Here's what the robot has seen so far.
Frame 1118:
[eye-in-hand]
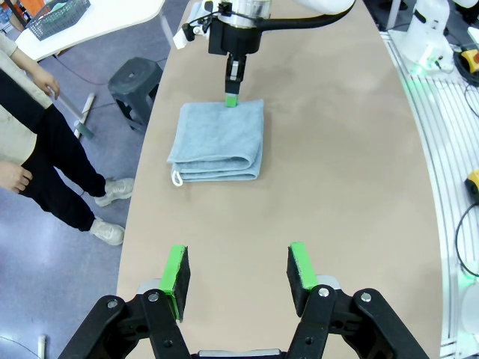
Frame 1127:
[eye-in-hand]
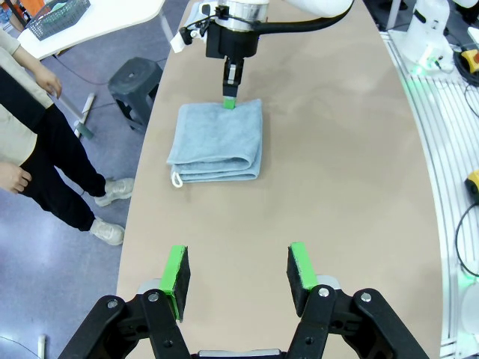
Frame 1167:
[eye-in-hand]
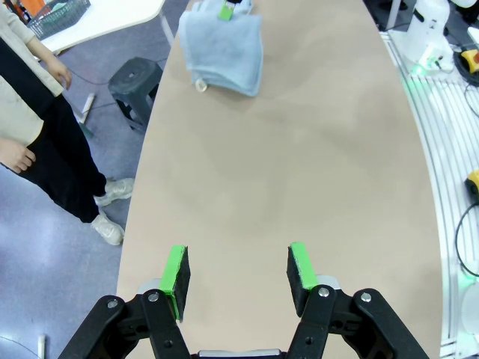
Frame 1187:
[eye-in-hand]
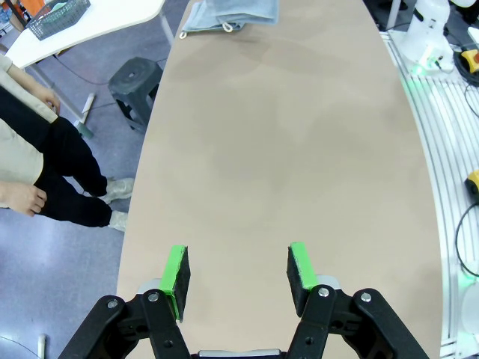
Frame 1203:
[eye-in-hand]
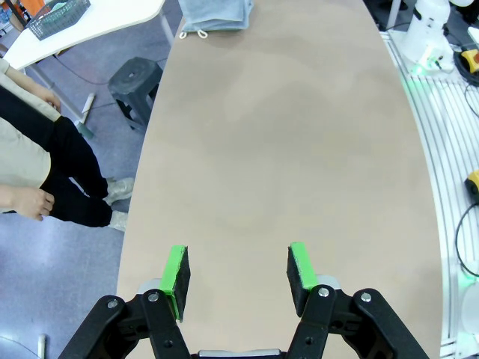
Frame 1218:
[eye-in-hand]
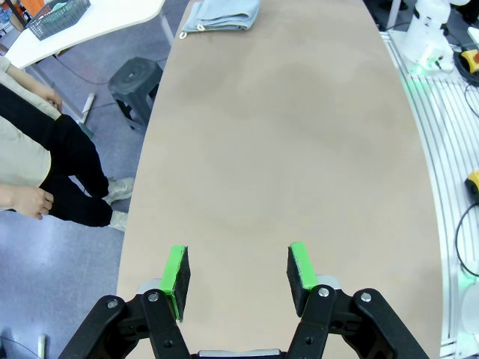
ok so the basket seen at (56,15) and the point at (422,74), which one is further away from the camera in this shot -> the basket seen at (56,15)
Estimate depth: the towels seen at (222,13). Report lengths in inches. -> 26.6 inches
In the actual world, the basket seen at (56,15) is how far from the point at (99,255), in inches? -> 52.2 inches
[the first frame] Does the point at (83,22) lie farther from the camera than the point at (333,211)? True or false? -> true
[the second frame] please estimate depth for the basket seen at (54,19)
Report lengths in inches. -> 34.1 inches
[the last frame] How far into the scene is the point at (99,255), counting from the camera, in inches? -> 56.6 inches
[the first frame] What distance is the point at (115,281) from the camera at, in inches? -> 53.7 inches
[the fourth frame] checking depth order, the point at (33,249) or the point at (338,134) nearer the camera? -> the point at (338,134)
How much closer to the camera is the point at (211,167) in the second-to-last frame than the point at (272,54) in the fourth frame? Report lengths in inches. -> 3.9 inches
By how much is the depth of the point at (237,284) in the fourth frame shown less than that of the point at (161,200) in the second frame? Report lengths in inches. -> 3.2 inches
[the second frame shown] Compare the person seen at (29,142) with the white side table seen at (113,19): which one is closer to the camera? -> the person
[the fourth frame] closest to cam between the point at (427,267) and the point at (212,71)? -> the point at (427,267)
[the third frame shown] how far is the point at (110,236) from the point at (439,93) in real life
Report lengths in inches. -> 64.3 inches
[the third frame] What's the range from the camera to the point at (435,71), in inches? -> 26.3 inches
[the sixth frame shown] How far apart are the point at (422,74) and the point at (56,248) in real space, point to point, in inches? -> 84.1 inches
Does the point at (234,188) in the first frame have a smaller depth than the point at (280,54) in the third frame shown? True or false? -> true
